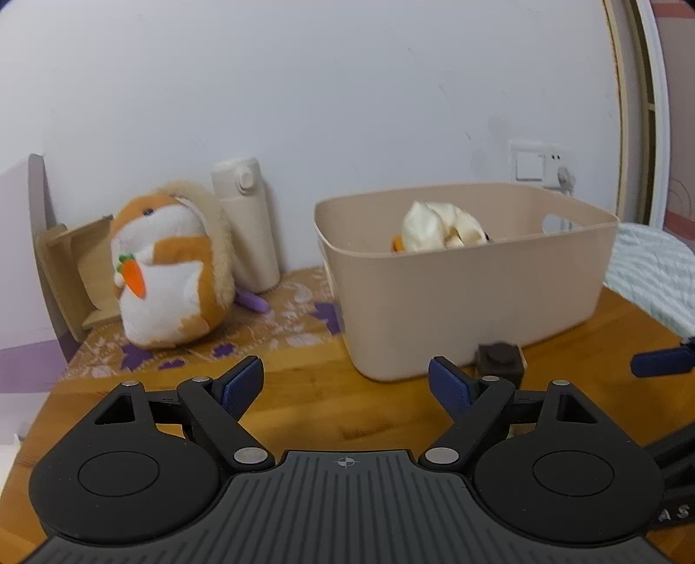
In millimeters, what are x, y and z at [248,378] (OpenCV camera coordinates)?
(-40, 38, 125)

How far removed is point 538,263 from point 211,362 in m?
0.31

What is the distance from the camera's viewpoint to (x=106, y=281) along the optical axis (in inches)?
15.52

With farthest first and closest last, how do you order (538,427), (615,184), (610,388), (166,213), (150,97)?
(615,184) → (150,97) → (166,213) → (610,388) → (538,427)

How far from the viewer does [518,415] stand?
8.6 centimetres

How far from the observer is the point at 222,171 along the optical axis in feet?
1.17

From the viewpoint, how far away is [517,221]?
1.310 ft

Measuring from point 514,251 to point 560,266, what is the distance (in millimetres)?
61

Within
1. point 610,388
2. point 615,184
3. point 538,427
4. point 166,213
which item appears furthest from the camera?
point 615,184

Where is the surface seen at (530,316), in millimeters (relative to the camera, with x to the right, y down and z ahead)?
(154, 26, 238)

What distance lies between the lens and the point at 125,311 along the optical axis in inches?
11.01

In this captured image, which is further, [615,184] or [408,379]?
[615,184]

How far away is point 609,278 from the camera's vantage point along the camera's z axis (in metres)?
0.36

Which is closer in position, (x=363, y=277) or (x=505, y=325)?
(x=363, y=277)

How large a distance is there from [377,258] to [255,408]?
158 mm

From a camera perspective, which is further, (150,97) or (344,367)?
(150,97)

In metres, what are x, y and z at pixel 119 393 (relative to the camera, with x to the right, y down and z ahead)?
(-0.070, 0.034, 0.079)

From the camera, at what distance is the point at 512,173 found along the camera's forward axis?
49.6cm

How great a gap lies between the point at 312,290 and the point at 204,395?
33.6 centimetres

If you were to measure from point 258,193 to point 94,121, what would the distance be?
0.986ft

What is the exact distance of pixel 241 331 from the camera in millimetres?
351

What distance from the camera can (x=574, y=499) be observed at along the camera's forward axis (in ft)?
0.13

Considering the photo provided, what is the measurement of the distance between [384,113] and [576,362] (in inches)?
15.83
